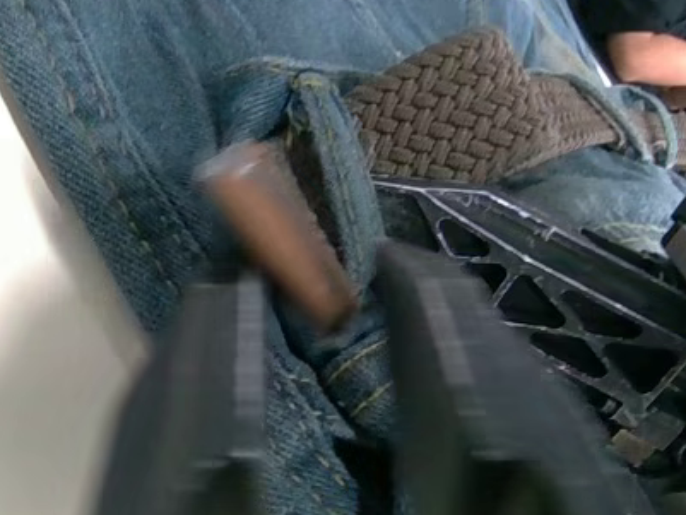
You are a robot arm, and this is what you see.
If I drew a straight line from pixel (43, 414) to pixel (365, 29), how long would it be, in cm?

17.0 centimeters

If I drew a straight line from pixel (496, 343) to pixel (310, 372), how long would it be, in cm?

4.3 centimeters

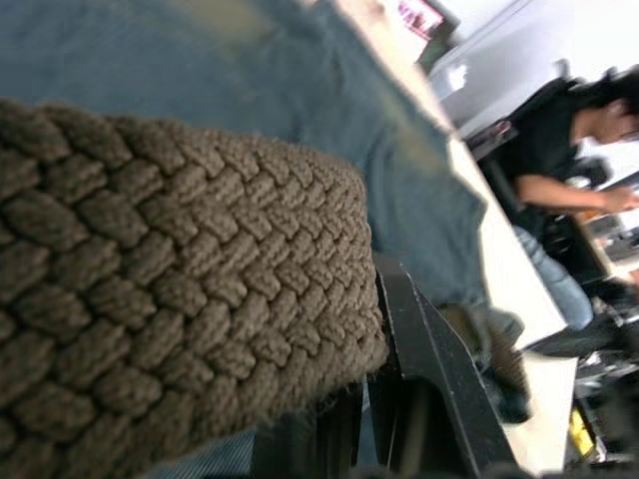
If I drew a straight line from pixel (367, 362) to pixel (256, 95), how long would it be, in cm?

25.9 centimeters

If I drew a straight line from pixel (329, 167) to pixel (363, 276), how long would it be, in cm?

2.0 centimeters

